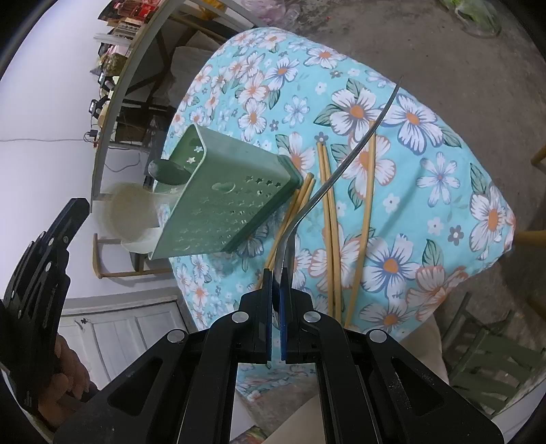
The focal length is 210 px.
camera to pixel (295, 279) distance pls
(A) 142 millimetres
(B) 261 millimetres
(B)

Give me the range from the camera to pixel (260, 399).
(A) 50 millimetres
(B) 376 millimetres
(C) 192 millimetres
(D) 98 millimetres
(B)

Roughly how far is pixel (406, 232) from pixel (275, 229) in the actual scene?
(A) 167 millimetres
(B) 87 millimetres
(A)

